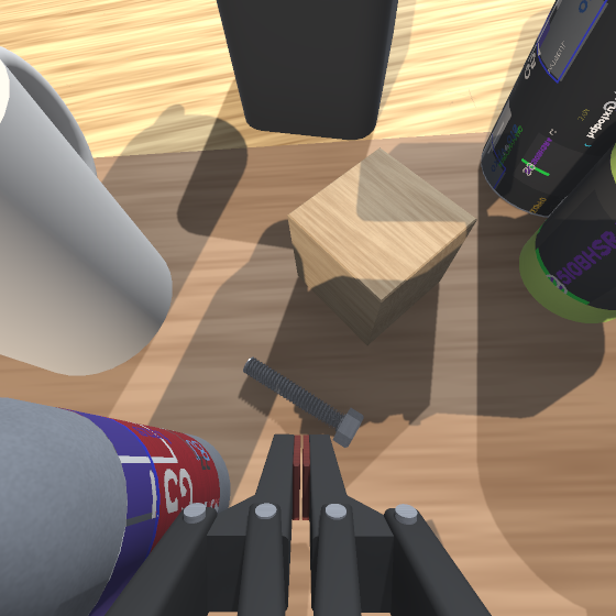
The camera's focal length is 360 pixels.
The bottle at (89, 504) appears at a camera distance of 0.059 meters.
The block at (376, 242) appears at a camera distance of 0.125 meters.
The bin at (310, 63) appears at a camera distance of 0.174 meters.
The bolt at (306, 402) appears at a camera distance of 0.143 meters.
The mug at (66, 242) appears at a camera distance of 0.108 meters.
